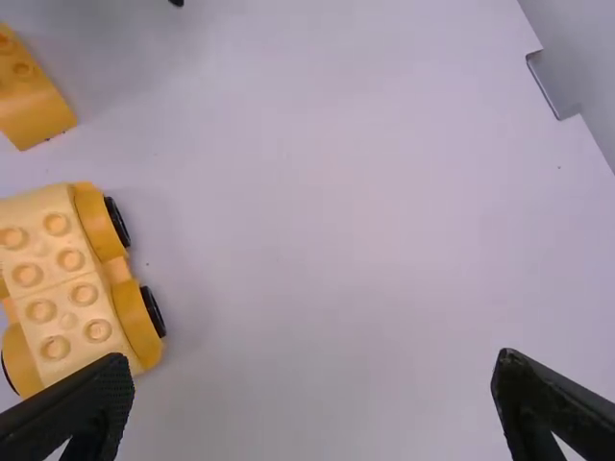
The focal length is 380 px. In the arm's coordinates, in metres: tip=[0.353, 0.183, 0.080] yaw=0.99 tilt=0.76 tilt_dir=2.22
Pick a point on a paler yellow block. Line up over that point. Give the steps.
Paler yellow block: pixel (35, 112)
Spot straight below the gripper: (245, 351)
Offset right in the picture ~ -0.112 m
Offset up in the picture ~ 0.116 m
Picture right, in the arm's axes = (cos(yaw), sin(yaw)) = (cos(0.99), sin(0.99)) = (0.549, 0.836)
Picture up, in the arm's axes = (-sin(yaw), cos(yaw)) = (-0.836, 0.549)
Move = offset right * picture right + offset up * picture up = -0.112 * (0.549, 0.836) + 0.116 * (-0.836, 0.549) = (-0.158, -0.030) m
Target = tip + move = (0.353, 0.183) + (-0.158, -0.030) = (0.195, 0.153) m
Length of the move = sqrt((-0.158)**2 + (-0.030)**2) = 0.161 m
Lined up already (within 0.02 m)? 0.161 >= 0.02, so no
